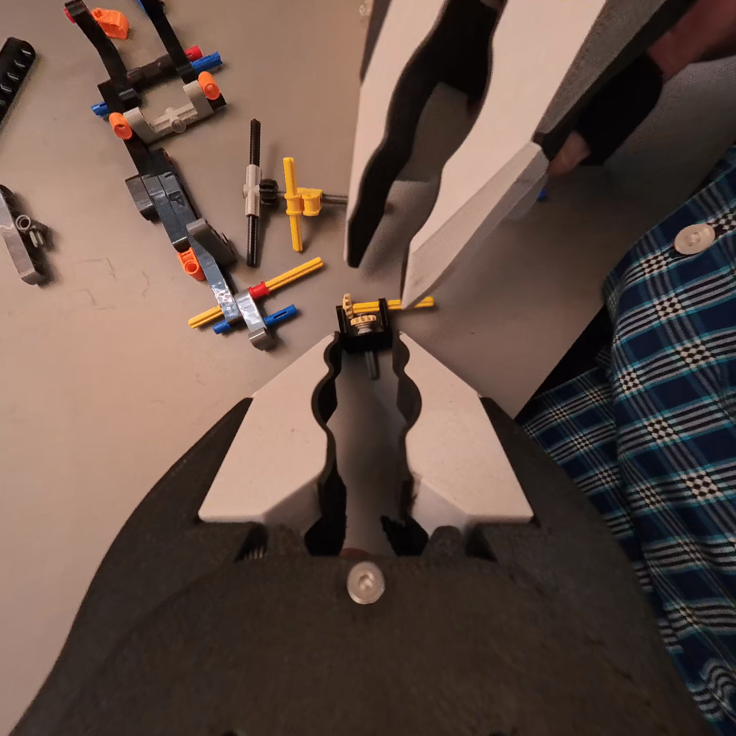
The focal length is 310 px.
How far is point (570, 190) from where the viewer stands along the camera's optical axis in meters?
0.164

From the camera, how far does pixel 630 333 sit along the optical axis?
126mm

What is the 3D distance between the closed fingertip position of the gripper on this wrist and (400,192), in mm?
80

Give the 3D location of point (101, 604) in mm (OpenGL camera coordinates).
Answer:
(-43, -38, -50)

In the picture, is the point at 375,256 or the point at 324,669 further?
the point at 375,256

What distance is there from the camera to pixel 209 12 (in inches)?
6.87

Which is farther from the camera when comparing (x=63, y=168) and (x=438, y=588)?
(x=63, y=168)

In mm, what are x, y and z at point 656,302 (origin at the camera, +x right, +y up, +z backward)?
(113, 26, -121)

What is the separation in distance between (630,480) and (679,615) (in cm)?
5.4

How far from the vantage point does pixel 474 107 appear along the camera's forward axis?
131 millimetres

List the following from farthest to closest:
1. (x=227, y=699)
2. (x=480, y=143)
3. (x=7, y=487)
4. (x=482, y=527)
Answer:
(x=7, y=487) > (x=480, y=143) > (x=482, y=527) > (x=227, y=699)

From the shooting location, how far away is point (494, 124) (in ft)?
0.284

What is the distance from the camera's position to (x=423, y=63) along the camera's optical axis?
0.103 m

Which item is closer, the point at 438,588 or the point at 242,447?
the point at 438,588

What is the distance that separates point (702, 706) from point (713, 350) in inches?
5.34

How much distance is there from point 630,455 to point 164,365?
21.3cm

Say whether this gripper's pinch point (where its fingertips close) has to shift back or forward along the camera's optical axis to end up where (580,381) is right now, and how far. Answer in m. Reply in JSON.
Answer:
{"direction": "forward", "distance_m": 0.033}

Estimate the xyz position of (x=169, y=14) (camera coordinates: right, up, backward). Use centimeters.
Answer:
(-11.2, 20.0, -17.4)

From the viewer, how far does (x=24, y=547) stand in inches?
5.67

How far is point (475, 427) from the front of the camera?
83 mm

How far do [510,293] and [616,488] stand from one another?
10.9 cm

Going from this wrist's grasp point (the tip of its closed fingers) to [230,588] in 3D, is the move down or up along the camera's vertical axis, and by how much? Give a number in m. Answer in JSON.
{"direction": "down", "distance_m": 0.050}

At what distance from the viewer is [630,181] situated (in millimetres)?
164

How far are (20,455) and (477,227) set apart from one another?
22.6 centimetres

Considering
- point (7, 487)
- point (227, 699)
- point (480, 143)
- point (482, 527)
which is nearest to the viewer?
point (227, 699)

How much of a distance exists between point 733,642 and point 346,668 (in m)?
0.160

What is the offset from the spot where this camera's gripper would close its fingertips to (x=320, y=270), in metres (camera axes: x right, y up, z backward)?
(-0.025, 0.035, -0.008)
